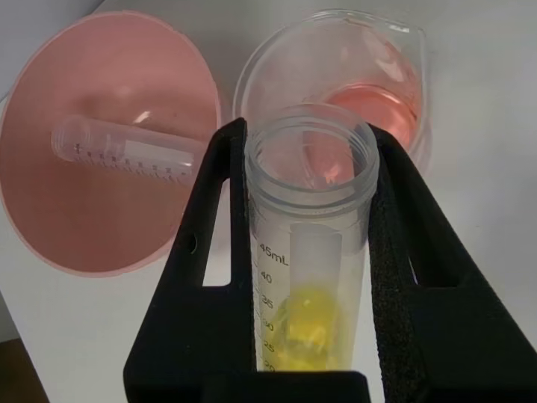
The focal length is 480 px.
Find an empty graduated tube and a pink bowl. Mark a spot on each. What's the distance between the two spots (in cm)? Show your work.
Empty graduated tube: at (128, 148), depth ≈ 29.6 cm
Pink bowl: at (34, 205), depth ≈ 29.6 cm
Offset in the image plane ≈ 6.8 cm
Depth offset = 29.6 − 29.6 = 0.0 cm
Total distance = √(offset in the image plane² + depth offset²) = √(6.8² + 0.0²) = 6.8 cm
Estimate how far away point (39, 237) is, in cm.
28.0
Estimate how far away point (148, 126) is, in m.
0.341
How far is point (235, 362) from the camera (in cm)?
6.8
